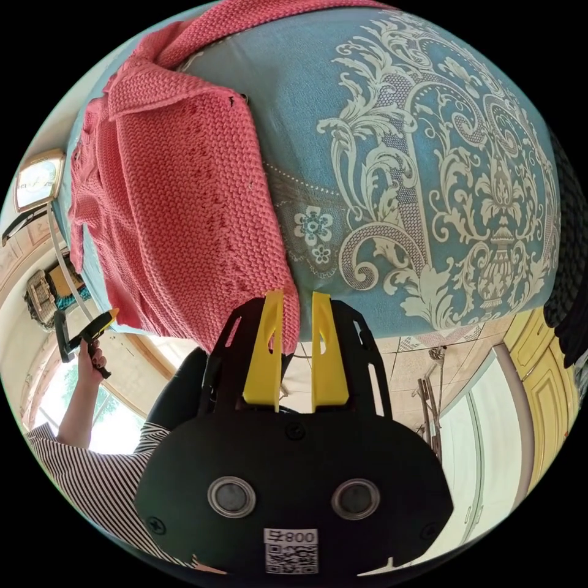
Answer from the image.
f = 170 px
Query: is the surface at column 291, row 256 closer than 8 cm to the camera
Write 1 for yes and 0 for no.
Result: 0
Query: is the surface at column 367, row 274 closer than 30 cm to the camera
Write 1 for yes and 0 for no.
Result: 1
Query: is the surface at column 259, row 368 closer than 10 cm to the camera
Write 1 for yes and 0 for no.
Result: 1
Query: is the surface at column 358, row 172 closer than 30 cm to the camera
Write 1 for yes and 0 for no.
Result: 1
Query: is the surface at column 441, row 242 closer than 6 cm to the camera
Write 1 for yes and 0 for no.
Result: 0
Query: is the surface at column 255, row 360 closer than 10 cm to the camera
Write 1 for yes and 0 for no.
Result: 1
